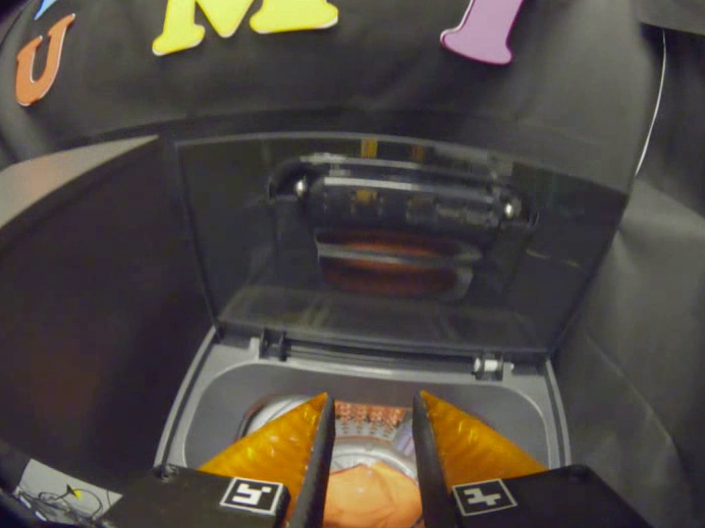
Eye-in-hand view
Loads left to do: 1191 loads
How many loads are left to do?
There are 1191 loads left to do.
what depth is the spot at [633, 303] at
From the viewpoint of this photo, the spot at [633, 303] is 17.2in away.
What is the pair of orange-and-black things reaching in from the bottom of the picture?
They are the fingers of the gripper.
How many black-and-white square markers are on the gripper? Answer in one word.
Two
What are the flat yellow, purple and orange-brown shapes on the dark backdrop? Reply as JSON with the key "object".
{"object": "letters"}
